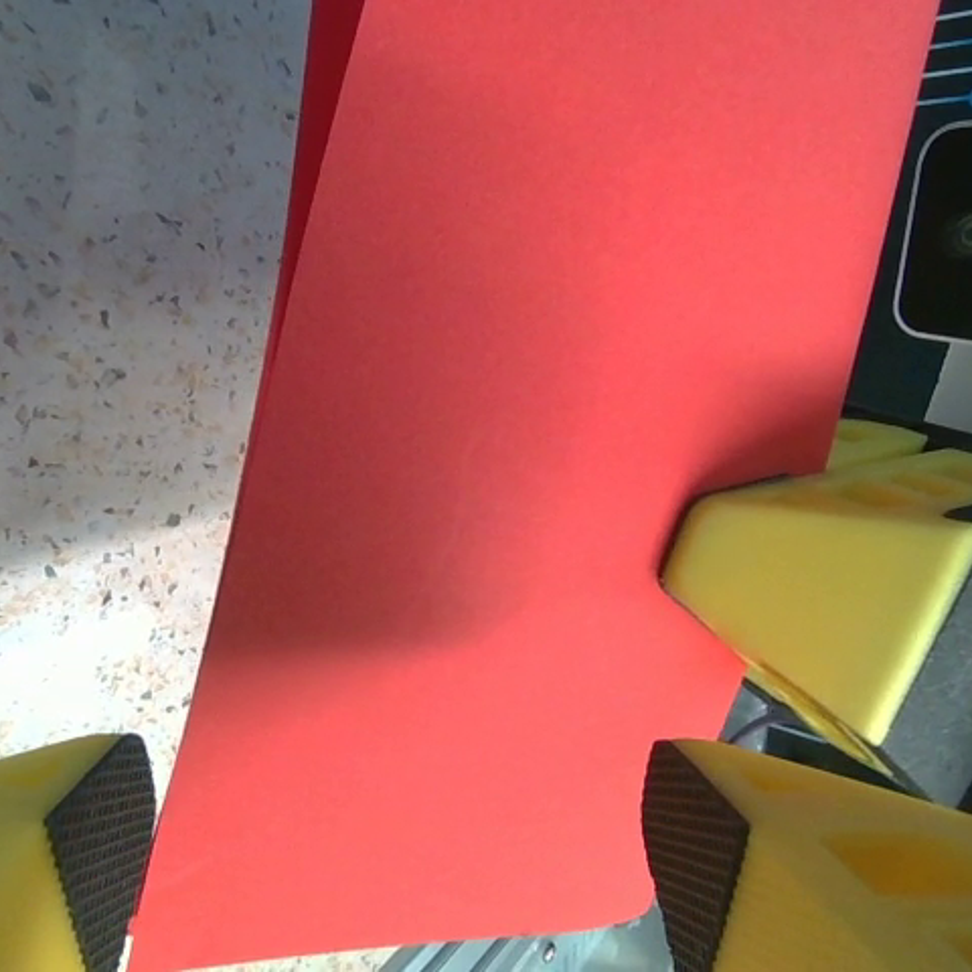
How big is the sideways gap from the hand to the red paper at (580, 282), and which way? Roughly is fine.

Approximately 22 mm to the right.

How far ahead of your fingertips is the red paper at (580, 282), counting only the way the gripper faces? Roughly is fine.

30 mm forward.

